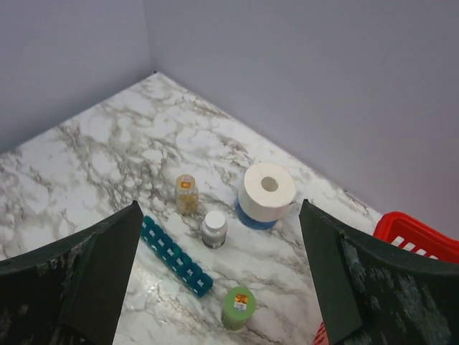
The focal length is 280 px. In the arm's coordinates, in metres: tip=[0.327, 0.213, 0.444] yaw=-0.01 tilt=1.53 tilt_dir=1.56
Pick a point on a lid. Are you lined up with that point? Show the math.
Lid: pixel (239, 305)
Where the gripper would land if lowered vertically: (204, 337)
Gap right in the picture ≈ 0.050 m
Gap up in the picture ≈ 0.028 m
Picture right, in the arm's axes = (cos(yaw), sin(yaw)) = (cos(-0.01), sin(-0.01)) = (1.000, -0.010)
Picture up, in the arm's axes = (-sin(yaw), cos(yaw)) = (0.010, 1.000)
Move = gap right × picture right + gap up × picture up = 0.050 × (1.000, -0.010) + 0.028 × (0.010, 1.000) = (0.050, 0.028) m
Goal = tip + move = (0.327, 0.213) + (0.050, 0.028) = (0.377, 0.241) m
Length of the move = √(0.050² + 0.028²) = 0.057 m
Lined up (within 0.02 m)? 0.057 ≥ 0.02, so no
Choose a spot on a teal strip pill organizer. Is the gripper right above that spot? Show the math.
Teal strip pill organizer: pixel (168, 251)
Where the gripper would land if lowered vertically: (204, 337)
Gap right in the picture ≈ -0.080 m
Gap up in the picture ≈ 0.145 m
Picture right, in the arm's axes = (cos(yaw), sin(yaw)) = (cos(-0.01), sin(-0.01)) = (1.000, -0.010)
Picture up, in the arm's axes = (-sin(yaw), cos(yaw)) = (0.010, 1.000)
Move = gap right × picture right + gap up × picture up = -0.080 × (1.000, -0.010) + 0.145 × (0.010, 1.000) = (-0.079, 0.146) m
Goal = tip + move = (0.327, 0.213) + (-0.079, 0.146) = (0.248, 0.359) m
Length of the move = √((-0.079)² + 0.146²) = 0.166 m
Lined up (within 0.02 m)? 0.166 ≥ 0.02, so no
